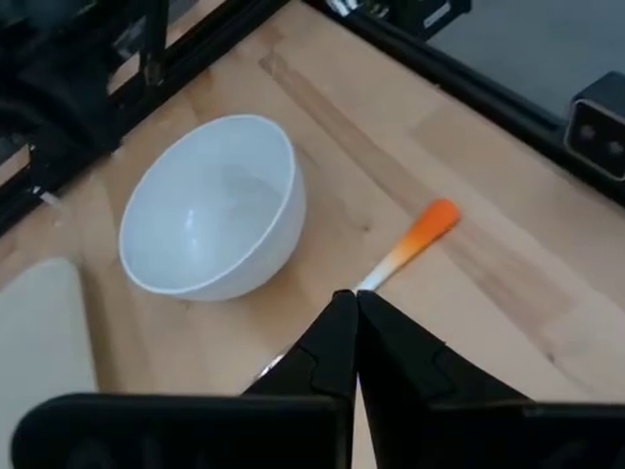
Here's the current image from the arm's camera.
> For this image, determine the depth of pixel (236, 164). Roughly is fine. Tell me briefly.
35 centimetres.
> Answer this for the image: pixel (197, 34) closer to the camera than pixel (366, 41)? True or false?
false
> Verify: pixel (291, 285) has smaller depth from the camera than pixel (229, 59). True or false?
true
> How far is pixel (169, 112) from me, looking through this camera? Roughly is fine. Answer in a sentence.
It's roughly 52 centimetres from the lens.
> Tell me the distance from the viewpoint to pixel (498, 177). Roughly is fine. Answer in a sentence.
It's about 29 centimetres away.
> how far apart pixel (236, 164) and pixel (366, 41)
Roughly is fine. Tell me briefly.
roughly 20 centimetres
